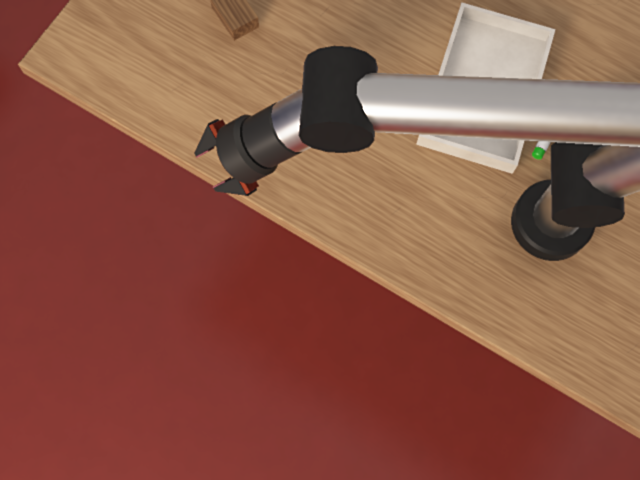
Does the gap between the lens and the spot at pixel column 502, row 35 exceed 200 centimetres? Answer yes or no.
Answer: no
From this vantage point, how far off is the spot at pixel column 189, row 160? Measure in cm.
Answer: 114.1 centimetres
What depth would a depth sensor at the camera report for the spot at pixel column 463, row 8? Measure in cm.
Answer: 118.2 centimetres
How far away does the spot at pixel column 41, row 463 sit from the point where this was shot? Measure in cm.
Answer: 186.5 centimetres
Which object has the greater depth, the spot at pixel column 565, row 157 or the spot at pixel column 487, row 35?
Answer: the spot at pixel column 487, row 35
